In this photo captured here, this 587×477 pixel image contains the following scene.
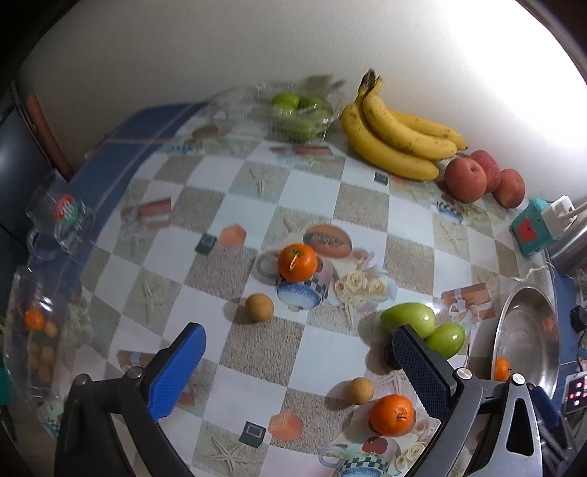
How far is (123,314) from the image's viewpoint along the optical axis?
0.197 meters

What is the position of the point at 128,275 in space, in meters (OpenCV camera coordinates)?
(-0.204, 0.020, 0.217)

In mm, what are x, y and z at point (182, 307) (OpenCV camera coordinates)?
(-118, 50, 207)

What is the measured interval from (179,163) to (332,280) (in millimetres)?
279

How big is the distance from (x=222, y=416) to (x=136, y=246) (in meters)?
0.222

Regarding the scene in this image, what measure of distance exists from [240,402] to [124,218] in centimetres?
28.4

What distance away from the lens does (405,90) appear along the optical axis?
28.5 cm

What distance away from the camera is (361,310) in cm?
21.4

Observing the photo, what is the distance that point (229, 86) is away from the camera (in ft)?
1.184

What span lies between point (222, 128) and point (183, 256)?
253 millimetres

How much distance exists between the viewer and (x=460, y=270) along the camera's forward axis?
234mm

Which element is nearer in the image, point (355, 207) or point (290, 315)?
point (290, 315)

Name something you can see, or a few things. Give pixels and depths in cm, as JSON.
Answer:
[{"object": "green fruits", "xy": [407, 317], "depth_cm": 17.9}]

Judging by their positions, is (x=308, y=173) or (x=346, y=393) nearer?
(x=346, y=393)

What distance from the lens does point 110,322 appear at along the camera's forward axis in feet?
0.625

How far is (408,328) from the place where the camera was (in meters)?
0.099

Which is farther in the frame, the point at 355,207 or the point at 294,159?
the point at 294,159

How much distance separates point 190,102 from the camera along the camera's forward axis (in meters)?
0.399
